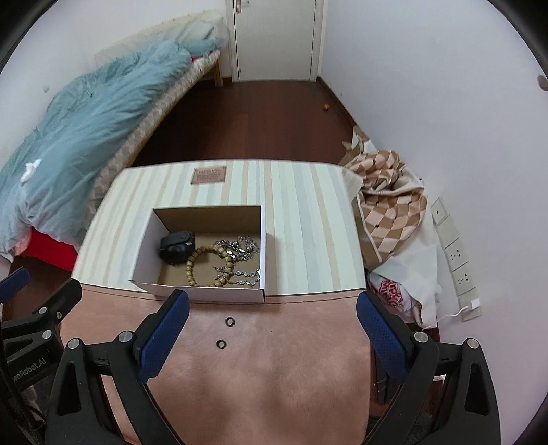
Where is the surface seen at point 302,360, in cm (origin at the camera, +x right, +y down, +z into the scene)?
(4.0, 17.2, 24.5)

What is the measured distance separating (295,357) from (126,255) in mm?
337

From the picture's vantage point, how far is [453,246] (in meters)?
0.52

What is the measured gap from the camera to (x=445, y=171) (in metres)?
0.53

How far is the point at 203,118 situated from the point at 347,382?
173.5 cm

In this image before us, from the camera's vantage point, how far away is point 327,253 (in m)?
0.33

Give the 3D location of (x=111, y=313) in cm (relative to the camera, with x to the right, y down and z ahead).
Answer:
(-27.6, 13.8, 26.4)

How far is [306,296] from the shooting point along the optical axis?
0.29 metres

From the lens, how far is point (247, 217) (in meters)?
0.31

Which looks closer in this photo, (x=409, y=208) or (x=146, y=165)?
(x=409, y=208)

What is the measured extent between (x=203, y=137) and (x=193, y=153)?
0.560 feet

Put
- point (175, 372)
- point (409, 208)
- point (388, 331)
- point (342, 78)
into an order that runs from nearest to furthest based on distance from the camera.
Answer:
point (388, 331) < point (175, 372) < point (409, 208) < point (342, 78)

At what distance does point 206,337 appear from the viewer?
0.26 m

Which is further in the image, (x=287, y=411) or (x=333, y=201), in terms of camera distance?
(x=333, y=201)

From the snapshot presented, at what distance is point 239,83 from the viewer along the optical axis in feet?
6.12

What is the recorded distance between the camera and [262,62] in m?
1.70

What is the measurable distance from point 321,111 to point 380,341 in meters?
1.77
